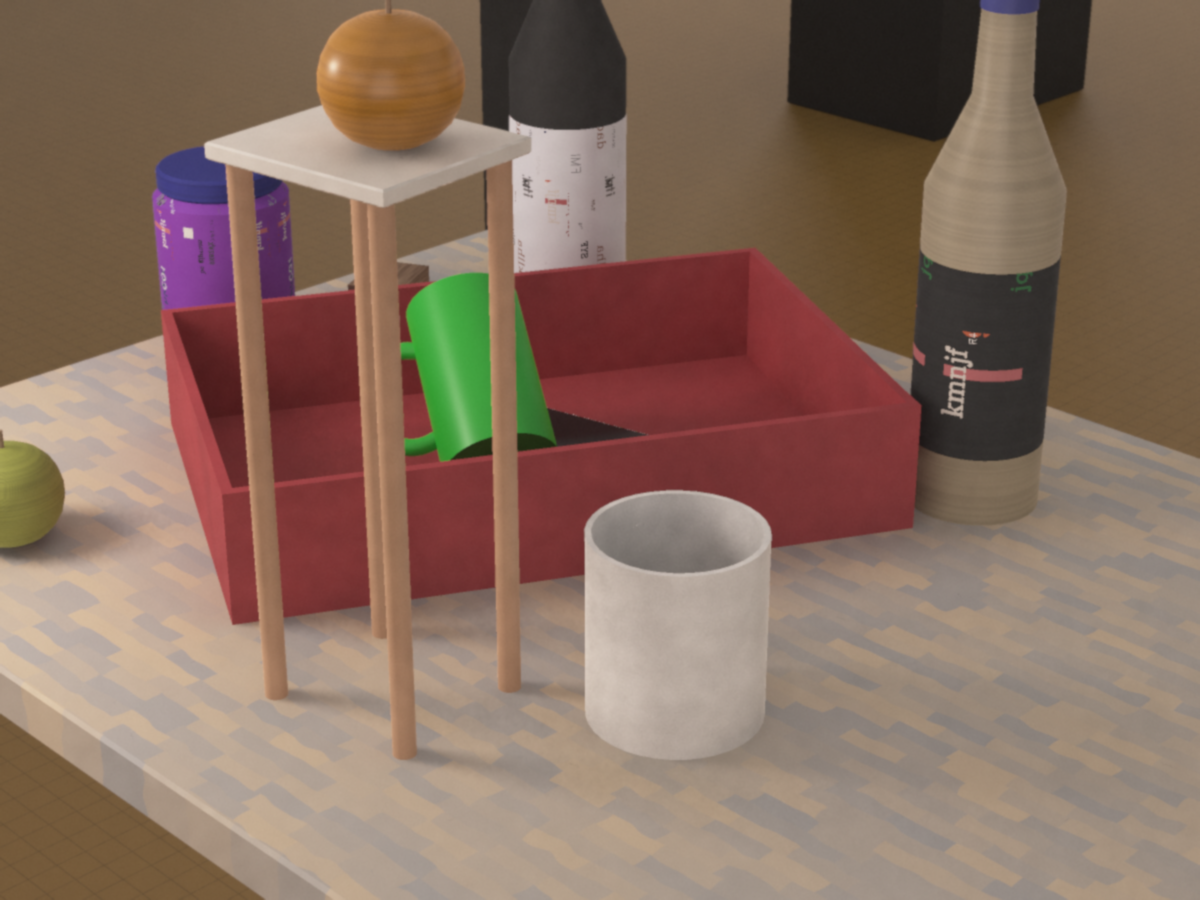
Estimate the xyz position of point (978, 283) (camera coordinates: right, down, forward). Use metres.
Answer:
(0.202, -0.089, 1.192)

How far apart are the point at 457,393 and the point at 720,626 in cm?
28.9

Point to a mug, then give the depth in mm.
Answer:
[676, 628], 1007 mm

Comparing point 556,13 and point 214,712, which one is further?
point 556,13

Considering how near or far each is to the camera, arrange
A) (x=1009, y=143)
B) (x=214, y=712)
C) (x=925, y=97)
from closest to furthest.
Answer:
(x=214, y=712) < (x=1009, y=143) < (x=925, y=97)

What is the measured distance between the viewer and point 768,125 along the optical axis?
14.443ft

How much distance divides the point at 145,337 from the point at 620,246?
2061mm

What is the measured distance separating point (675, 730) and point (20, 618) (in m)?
0.360

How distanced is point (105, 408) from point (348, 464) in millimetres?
183

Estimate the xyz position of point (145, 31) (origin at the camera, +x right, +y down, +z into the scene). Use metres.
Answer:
(-1.026, -0.945, 5.048)

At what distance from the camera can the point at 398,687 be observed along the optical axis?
1021 millimetres

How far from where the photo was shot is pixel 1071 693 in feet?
3.578

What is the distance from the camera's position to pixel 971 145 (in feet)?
3.865

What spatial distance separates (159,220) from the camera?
1.410 metres

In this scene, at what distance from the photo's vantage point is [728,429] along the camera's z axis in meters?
1.189

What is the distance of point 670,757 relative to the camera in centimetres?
103.7

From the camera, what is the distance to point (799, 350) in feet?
4.499

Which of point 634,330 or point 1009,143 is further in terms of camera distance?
point 634,330
